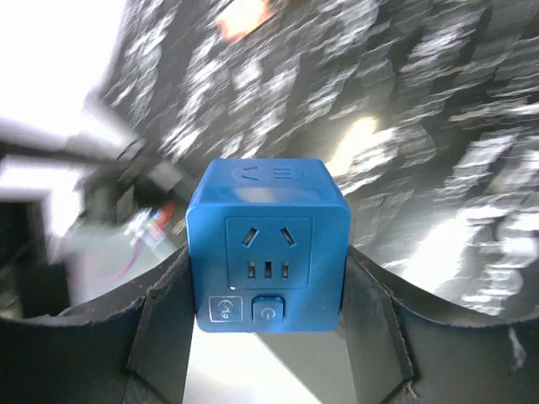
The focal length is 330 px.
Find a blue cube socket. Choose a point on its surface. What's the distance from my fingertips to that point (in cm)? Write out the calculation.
Where the fingertips would meet: at (268, 248), depth ≈ 14.9 cm
Blue cube socket: at (268, 244), depth ≈ 11.8 cm
Forward = object depth - fingertip depth = 11.8 - 14.9 = -3.1 cm
Right of the fingertips ≈ 0.0 cm
Down from the fingertips ≈ -0.5 cm
Distance = √(forward² + right² + down²) = √((-3.1)² + 0.0² + (-0.5)²) = 3.1 cm
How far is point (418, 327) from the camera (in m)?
0.063
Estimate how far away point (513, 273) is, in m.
0.329
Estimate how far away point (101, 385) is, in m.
0.064
